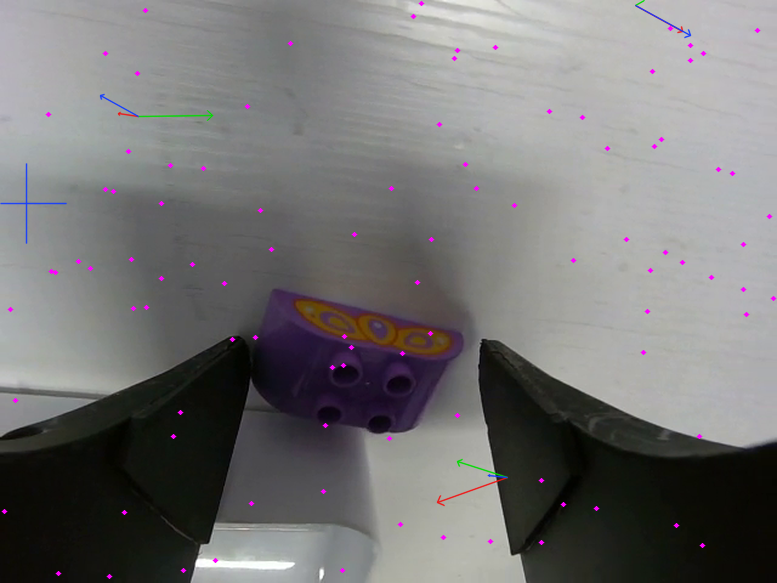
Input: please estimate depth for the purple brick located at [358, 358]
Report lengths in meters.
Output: Looking through the camera, the purple brick located at [358, 358] is about 0.130 m away.
